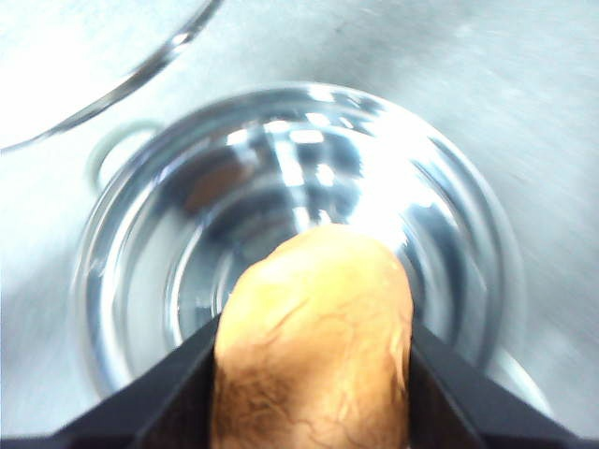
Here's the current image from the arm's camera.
lens-to-spot at (176, 147) distance: 26 cm.
proximity winner the spot at (77, 72) vs the spot at (292, 411): The spot at (292, 411).
sensor-to-spot at (361, 429) distance: 8 cm.
